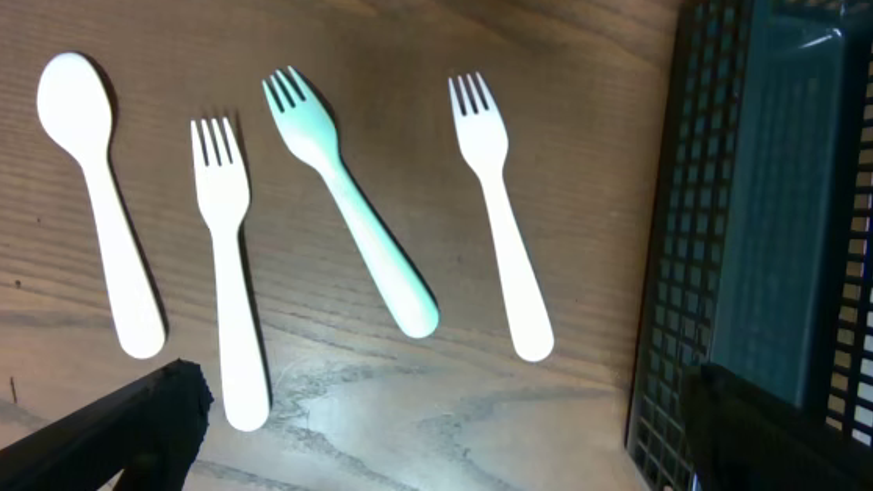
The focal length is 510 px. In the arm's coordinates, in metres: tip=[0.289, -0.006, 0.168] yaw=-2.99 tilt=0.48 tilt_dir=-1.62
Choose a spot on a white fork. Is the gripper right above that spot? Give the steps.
White fork: at (221, 175)
Where the gripper would land: (402, 279)
Offset right in the picture ~ -0.094 m
Offset up in the picture ~ 0.053 m
Picture right, in the arm's axes = (cos(yaw), sin(yaw)) = (cos(-2.99), sin(-2.99)) = (-0.989, -0.151)
Picture up, in the arm's axes = (-sin(yaw), cos(yaw)) = (0.151, -0.989)
Move = offset right * picture right + offset up * picture up = -0.094 * (-0.989, -0.151) + 0.053 * (0.151, -0.989) = (0.101, -0.038) m
Target = tip + move = (0.289, -0.006) + (0.101, -0.038) = (0.390, -0.044) m
Distance to move = sqrt(0.101**2 + (-0.038)**2) = 0.108 m
Lined up (within 0.02 m)? 0.108 >= 0.02, so no
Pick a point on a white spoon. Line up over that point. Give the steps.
White spoon: at (75, 108)
Where the gripper would land: (402, 279)
Offset right in the picture ~ -0.166 m
Offset up in the picture ~ 0.086 m
Picture right, in the arm's axes = (cos(yaw), sin(yaw)) = (cos(-2.99), sin(-2.99)) = (-0.989, -0.151)
Picture up, in the arm's axes = (-sin(yaw), cos(yaw)) = (0.151, -0.989)
Move = offset right * picture right + offset up * picture up = -0.166 * (-0.989, -0.151) + 0.086 * (0.151, -0.989) = (0.177, -0.060) m
Target = tip + move = (0.289, -0.006) + (0.177, -0.060) = (0.466, -0.066) m
Distance to move = sqrt(0.177**2 + (-0.060)**2) = 0.187 m
Lined up to begin with (within 0.02 m)? 0.187 >= 0.02, so no
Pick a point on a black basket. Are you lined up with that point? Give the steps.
Black basket: at (790, 296)
Where the gripper would land: (402, 279)
Offset right in the picture ~ 0.222 m
Offset up in the picture ~ -0.011 m
Picture right, in the arm's axes = (cos(yaw), sin(yaw)) = (cos(-2.99), sin(-2.99)) = (-0.989, -0.151)
Picture up, in the arm's axes = (-sin(yaw), cos(yaw)) = (0.151, -0.989)
Move = offset right * picture right + offset up * picture up = 0.222 * (-0.989, -0.151) + (-0.011) * (0.151, -0.989) = (-0.221, -0.023) m
Target = tip + move = (0.289, -0.006) + (-0.221, -0.023) = (0.068, -0.029) m
Distance to move = sqrt((-0.221)**2 + (-0.023)**2) = 0.222 m
Lined up (within 0.02 m)? 0.222 >= 0.02, so no
